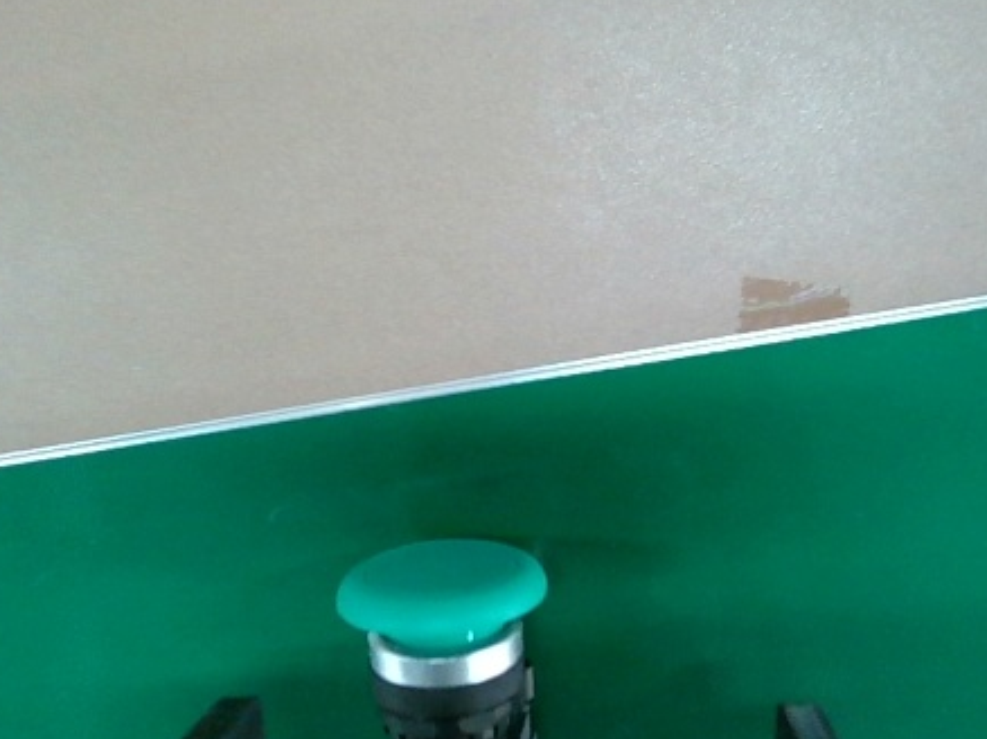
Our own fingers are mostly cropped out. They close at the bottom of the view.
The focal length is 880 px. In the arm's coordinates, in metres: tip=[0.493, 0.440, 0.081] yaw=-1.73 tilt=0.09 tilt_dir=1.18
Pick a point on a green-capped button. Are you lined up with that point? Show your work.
Green-capped button: pixel (440, 643)
Spot straight below the gripper: (531, 712)
Gap right in the picture ≈ -0.014 m
Gap up in the picture ≈ 0.018 m
Picture right, in the arm's axes = (cos(yaw), sin(yaw)) = (cos(-1.73), sin(-1.73)) = (-0.159, -0.987)
Picture up, in the arm's axes = (-sin(yaw), cos(yaw)) = (0.987, -0.159)
Move = gap right × picture right + gap up × picture up = -0.014 × (-0.159, -0.987) + 0.018 × (0.987, -0.159) = (0.020, 0.011) m
New position = tip + move = (0.493, 0.440) + (0.020, 0.011) = (0.513, 0.451) m
Distance to move = √(0.020² + 0.011²) = 0.023 m
Lined up (within 0.02 m)? 0.023 ≥ 0.02, so no
